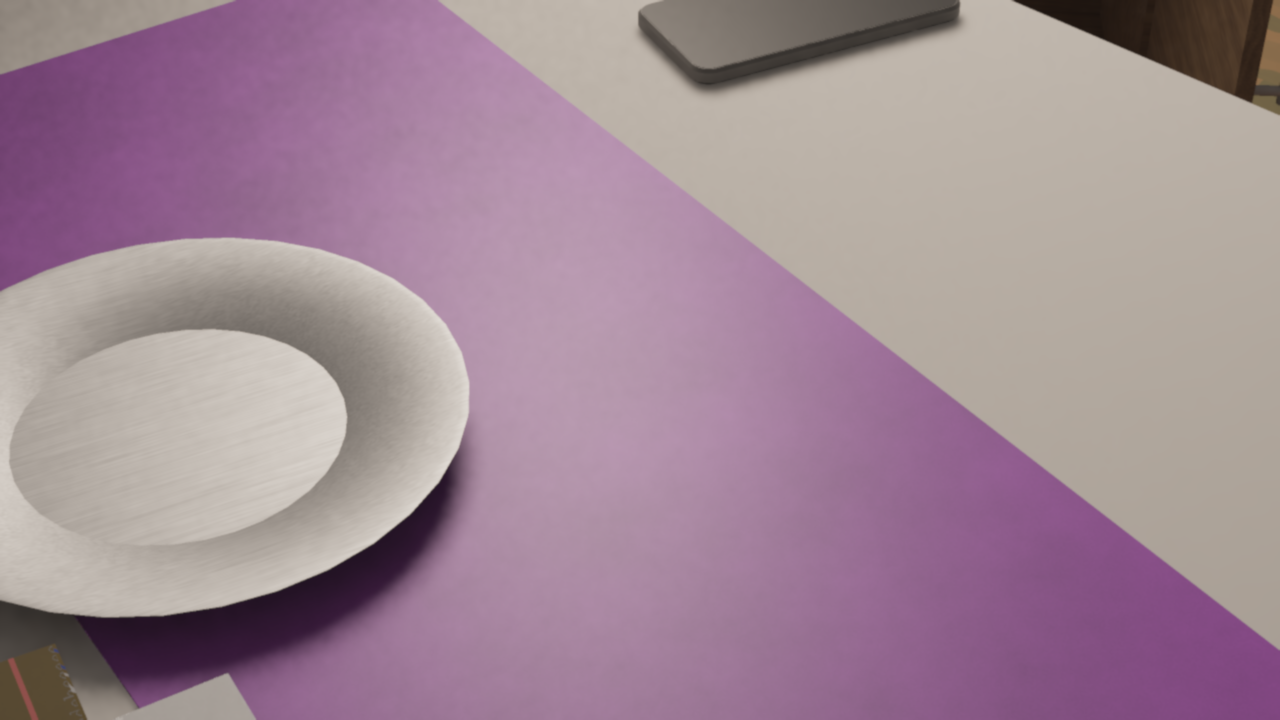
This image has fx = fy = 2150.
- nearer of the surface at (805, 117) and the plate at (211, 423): the plate at (211, 423)
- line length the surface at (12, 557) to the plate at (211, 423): 0.095 metres
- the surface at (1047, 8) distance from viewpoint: 2.213 metres
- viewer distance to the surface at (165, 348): 0.816 metres
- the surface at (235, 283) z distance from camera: 0.836 metres
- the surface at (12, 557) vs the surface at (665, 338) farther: the surface at (665, 338)
